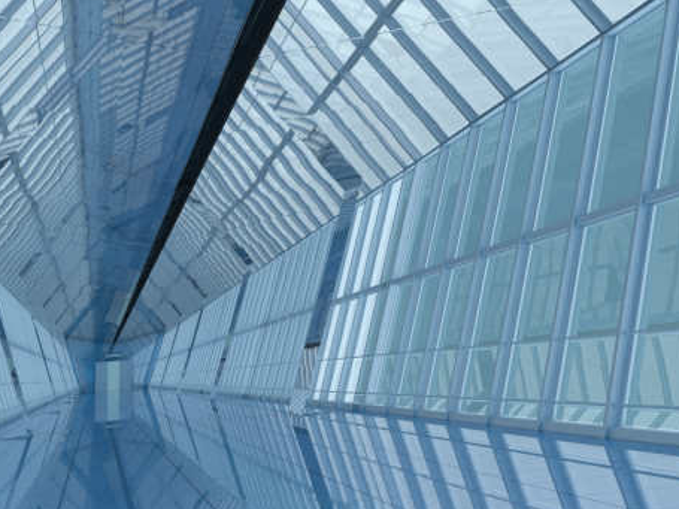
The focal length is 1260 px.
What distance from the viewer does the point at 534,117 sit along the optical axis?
119 ft

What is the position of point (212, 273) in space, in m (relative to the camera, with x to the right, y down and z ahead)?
(-4.31, 0.50, 45.32)

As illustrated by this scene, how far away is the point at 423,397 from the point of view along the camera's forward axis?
67.5 feet

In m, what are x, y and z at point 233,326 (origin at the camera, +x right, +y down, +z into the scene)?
(-3.47, 2.17, 44.34)

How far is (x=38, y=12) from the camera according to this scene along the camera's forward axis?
11.0m

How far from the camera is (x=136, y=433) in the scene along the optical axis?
21962 mm

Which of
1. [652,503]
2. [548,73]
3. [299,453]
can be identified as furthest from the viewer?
[548,73]

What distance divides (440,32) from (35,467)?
6565 millimetres

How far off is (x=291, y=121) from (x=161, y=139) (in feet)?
5.37

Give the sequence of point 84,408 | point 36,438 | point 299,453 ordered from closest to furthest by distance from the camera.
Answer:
point 299,453
point 36,438
point 84,408

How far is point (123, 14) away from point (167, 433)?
37.4 feet

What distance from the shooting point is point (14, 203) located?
81.2 feet

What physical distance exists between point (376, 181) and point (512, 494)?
17192 millimetres

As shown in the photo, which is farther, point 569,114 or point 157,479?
point 569,114

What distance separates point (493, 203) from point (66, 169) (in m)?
6.44

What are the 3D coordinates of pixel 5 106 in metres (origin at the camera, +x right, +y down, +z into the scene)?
(-3.98, -1.77, 15.43)

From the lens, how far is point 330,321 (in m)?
25.0

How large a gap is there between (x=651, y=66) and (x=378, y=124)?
20831 millimetres

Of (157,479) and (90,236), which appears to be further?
(90,236)

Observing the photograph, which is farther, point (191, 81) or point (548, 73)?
point (548, 73)

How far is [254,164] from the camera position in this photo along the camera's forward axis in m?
19.3

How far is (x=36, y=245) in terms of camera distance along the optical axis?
3252 cm

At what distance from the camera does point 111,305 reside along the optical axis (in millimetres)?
54107
